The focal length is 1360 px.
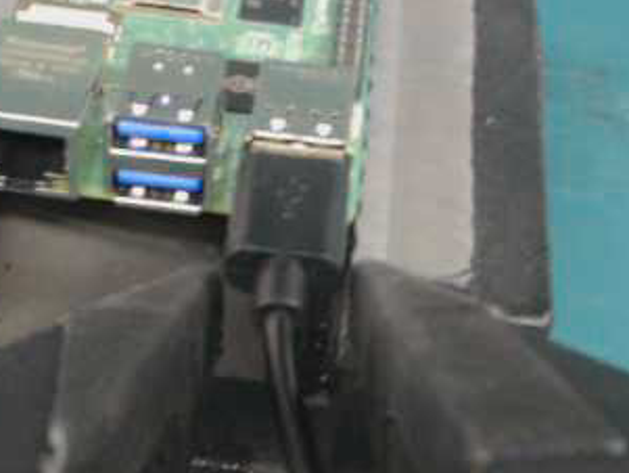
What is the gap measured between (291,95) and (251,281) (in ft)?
0.101

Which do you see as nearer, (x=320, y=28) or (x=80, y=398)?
(x=80, y=398)

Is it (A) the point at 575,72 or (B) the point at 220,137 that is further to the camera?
(A) the point at 575,72

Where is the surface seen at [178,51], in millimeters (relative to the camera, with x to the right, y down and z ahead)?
(-19, -26, 188)

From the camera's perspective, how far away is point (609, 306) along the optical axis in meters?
0.258

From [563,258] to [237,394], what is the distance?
0.090 m

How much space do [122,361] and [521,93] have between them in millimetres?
129

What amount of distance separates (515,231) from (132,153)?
58 mm

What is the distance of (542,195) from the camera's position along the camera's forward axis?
0.678 feet

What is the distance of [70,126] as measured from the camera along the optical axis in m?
0.177

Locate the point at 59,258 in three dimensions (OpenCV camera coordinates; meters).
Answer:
(-0.040, 0.003, 0.213)

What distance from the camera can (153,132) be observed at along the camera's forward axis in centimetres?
17.8

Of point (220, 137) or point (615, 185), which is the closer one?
point (220, 137)

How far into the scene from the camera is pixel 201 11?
0.218 meters

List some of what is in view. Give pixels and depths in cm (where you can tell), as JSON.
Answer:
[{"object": "USB", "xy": [297, 197], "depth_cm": 16.6}, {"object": "thin dark cable", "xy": [308, 455]}]

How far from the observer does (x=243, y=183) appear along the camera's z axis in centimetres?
16.8

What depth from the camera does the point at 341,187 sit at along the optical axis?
0.168 metres

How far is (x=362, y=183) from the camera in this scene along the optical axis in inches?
7.67
